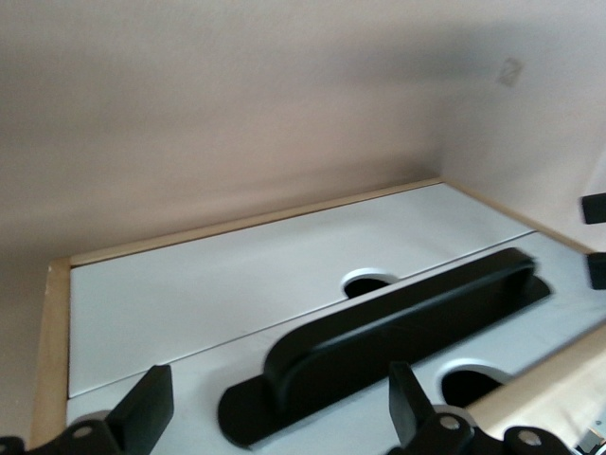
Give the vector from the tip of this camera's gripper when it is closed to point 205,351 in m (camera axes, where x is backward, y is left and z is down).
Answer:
(-0.018, 0.039, -0.003)

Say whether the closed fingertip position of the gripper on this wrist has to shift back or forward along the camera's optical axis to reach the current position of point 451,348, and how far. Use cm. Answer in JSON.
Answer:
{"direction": "forward", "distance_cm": 2.3}

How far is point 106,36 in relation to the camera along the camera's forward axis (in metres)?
0.19

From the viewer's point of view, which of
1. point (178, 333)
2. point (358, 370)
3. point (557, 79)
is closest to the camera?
point (358, 370)

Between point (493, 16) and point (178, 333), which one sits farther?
point (493, 16)

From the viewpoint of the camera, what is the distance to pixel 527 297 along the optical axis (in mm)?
220

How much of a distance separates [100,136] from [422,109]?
10.10 inches

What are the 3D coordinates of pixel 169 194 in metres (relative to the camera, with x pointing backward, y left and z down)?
(-0.250, 0.093, -0.025)

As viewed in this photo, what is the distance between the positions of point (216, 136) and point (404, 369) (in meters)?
0.19

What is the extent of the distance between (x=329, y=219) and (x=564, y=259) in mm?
175

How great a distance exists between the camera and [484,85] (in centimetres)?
35.0

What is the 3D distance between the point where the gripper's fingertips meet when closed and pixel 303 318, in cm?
4.2

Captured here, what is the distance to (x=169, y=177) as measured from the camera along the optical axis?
0.24 meters

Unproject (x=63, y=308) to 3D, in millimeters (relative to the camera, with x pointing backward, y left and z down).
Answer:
(-199, 132, 42)

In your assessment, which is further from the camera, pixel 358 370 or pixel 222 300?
pixel 222 300

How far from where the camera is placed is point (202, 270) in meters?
0.23

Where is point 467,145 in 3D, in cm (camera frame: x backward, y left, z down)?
(-38.0, -16.8, -9.0)

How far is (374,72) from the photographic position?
28.3 centimetres

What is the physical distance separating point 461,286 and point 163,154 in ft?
0.64

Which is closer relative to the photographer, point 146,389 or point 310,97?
point 146,389

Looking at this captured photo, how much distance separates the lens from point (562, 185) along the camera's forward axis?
0.53 m

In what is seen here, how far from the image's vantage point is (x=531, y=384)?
0.551 ft

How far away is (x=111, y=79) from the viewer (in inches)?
7.95

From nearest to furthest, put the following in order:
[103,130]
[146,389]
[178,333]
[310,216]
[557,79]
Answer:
[146,389] < [178,333] < [103,130] < [310,216] < [557,79]

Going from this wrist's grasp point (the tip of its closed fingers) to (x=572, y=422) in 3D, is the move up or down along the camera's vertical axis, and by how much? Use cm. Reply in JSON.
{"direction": "down", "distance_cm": 2.9}

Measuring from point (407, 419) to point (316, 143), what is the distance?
0.21 m

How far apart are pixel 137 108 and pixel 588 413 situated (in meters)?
0.29
